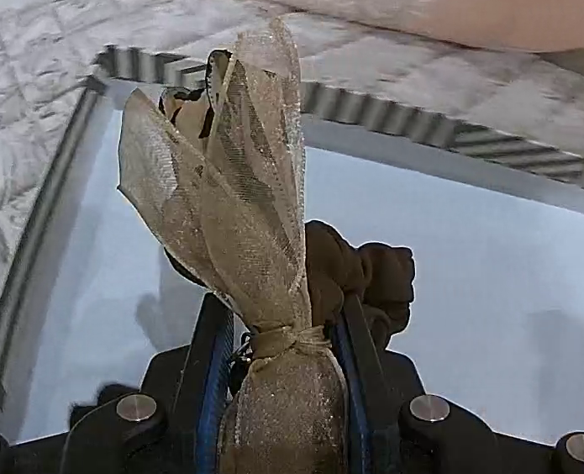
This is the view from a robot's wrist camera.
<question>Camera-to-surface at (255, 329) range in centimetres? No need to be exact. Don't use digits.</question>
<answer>ten centimetres</answer>
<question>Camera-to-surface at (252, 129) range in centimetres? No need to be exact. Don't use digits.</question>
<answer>nine centimetres</answer>
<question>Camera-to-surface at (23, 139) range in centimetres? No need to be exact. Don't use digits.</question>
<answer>twenty centimetres</answer>
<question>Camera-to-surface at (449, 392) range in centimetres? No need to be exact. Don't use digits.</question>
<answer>nineteen centimetres</answer>
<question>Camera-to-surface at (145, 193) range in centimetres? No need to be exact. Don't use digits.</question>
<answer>ten centimetres</answer>
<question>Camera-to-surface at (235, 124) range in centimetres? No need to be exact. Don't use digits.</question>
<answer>nine centimetres</answer>
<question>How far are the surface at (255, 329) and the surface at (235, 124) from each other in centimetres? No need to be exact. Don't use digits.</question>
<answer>four centimetres</answer>
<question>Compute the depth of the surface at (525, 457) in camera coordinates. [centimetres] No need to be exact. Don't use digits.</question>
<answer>seven centimetres</answer>
